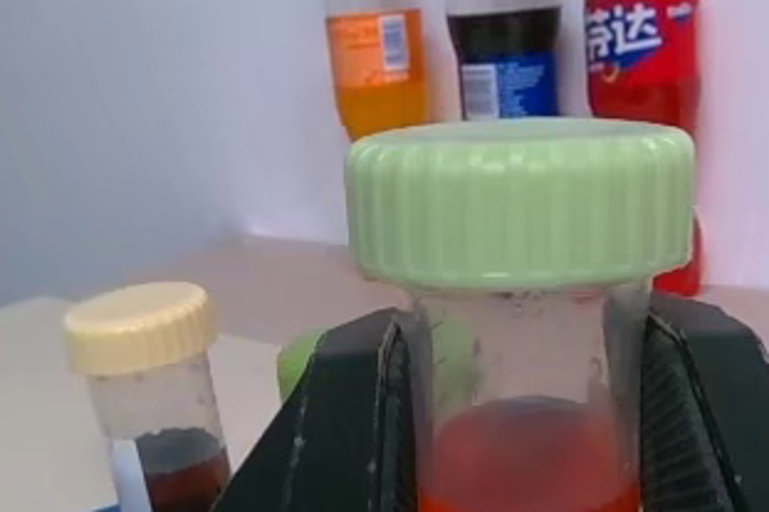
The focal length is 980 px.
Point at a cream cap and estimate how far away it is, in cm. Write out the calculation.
Pixel: (132, 330)
Opposite edges: (67, 343), (213, 314)
Apparent size = √((213 − 67)² + (343 − 314)²) = 149 px
Physical size ≈ 3.3 cm
Depth = focal length × physical size / apparent size = 980 × 3.3 / 149 = 21.7 cm
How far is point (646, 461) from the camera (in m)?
0.097
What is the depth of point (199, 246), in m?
0.873
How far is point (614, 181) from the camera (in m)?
0.081
